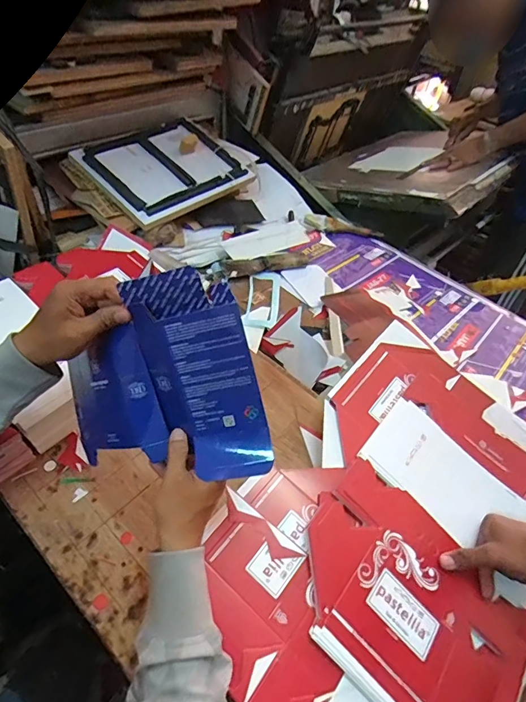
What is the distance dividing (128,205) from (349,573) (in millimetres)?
796

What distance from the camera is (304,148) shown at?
161.4 cm

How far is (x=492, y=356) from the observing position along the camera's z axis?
81.8 centimetres

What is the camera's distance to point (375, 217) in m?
1.211

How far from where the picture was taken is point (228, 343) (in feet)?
1.418

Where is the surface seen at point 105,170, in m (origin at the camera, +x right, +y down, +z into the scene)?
(-0.348, -0.399, 0.943)

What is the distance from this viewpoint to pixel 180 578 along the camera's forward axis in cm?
40.6

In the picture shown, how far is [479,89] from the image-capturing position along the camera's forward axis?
209.4 centimetres

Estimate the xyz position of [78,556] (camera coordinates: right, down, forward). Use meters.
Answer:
(-0.217, 0.242, 0.503)

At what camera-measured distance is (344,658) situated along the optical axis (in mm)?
449

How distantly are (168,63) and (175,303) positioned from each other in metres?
0.849

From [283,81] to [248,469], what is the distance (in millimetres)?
1198

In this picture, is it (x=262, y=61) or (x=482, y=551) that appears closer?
(x=482, y=551)

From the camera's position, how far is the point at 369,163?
1.447 m

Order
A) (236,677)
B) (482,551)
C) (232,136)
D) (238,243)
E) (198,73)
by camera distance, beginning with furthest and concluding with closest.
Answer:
(232,136)
(198,73)
(238,243)
(482,551)
(236,677)

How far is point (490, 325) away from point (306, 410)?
1.565 feet

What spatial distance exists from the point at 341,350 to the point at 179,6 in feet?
2.615

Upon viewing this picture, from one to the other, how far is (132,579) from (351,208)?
1.089 metres

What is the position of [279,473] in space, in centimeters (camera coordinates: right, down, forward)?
(2.1, 15.8, 55.2)

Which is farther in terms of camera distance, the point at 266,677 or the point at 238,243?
the point at 238,243

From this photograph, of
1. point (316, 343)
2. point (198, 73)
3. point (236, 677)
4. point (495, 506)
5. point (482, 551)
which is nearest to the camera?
point (236, 677)

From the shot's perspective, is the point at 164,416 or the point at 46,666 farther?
the point at 46,666

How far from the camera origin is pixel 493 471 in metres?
0.622
